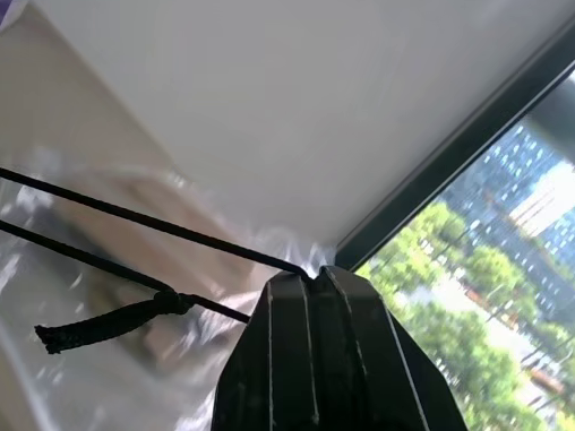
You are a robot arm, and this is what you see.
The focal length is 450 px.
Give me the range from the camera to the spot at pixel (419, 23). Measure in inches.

33 in

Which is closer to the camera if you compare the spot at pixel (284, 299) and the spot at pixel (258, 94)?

the spot at pixel (284, 299)

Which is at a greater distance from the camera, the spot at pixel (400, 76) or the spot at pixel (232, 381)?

the spot at pixel (400, 76)

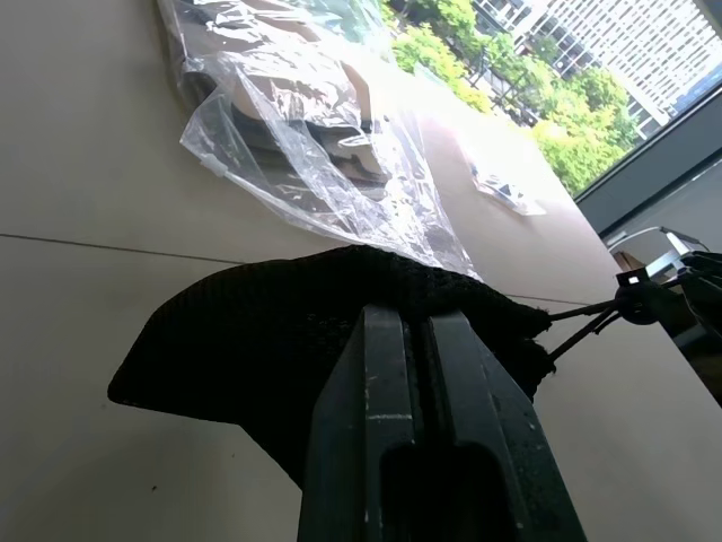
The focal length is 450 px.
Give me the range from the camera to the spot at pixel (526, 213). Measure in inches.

23 in

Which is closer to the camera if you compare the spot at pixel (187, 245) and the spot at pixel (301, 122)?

the spot at pixel (187, 245)

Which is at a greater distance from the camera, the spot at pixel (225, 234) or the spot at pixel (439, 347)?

the spot at pixel (225, 234)

